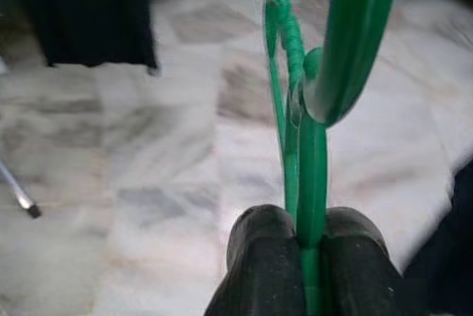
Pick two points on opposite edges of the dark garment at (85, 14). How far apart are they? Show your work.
Actual span ~ 30.0 cm
Endpoints: (28, 14), (149, 14)
Span in the image = 149 - 28 = 121 px
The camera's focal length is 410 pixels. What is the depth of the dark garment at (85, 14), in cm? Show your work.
Depth = focal length * actual span / span in the image = 410 * 30.0 / 121 = 101.7 cm
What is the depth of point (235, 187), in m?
1.005
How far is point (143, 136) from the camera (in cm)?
111.5
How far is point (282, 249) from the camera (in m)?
0.070
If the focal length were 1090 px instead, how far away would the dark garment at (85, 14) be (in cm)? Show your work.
Depth = focal length * actual span / span in the image = 1090 * 30.0 / 121 = 270.2 cm
